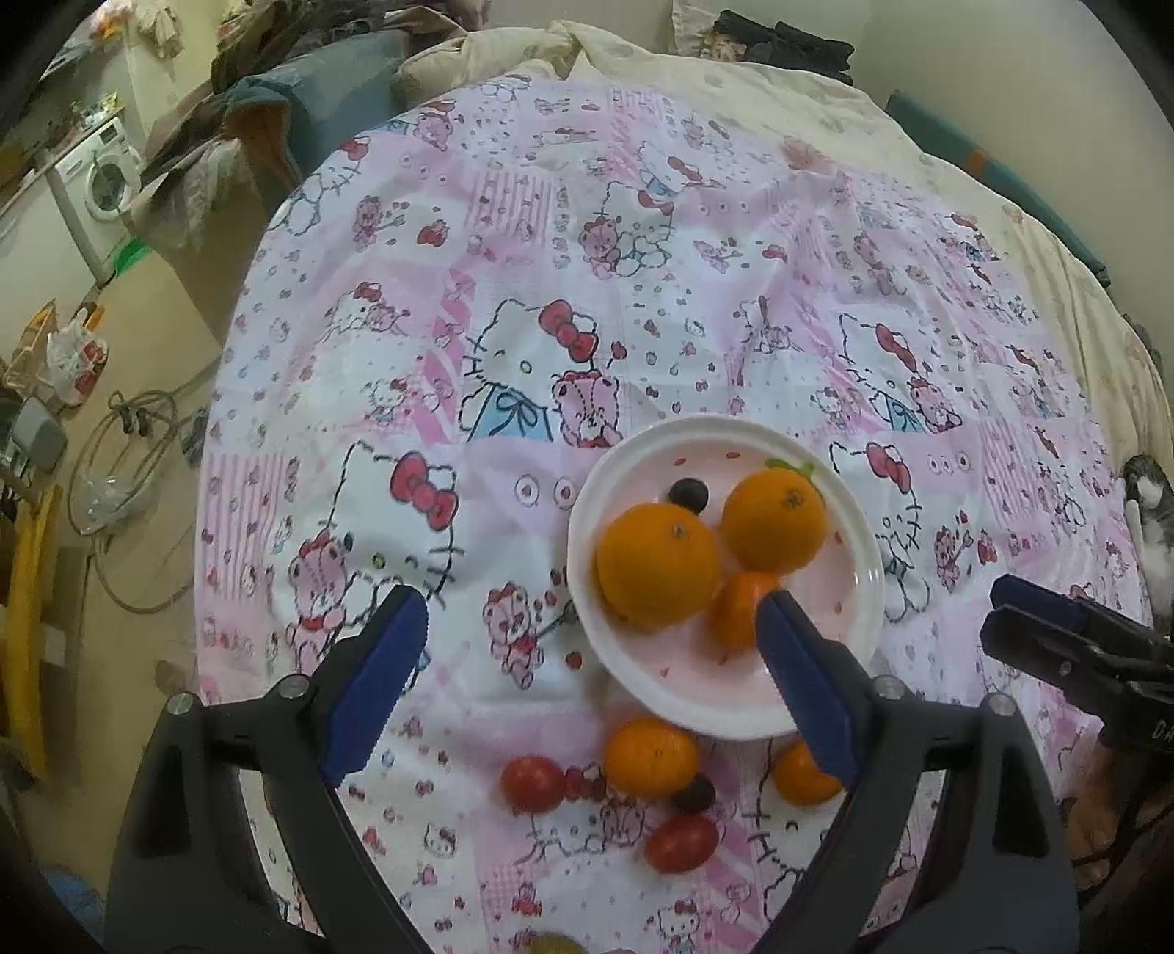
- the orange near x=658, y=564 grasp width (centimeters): 6
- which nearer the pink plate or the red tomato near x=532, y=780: red tomato
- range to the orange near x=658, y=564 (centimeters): 20
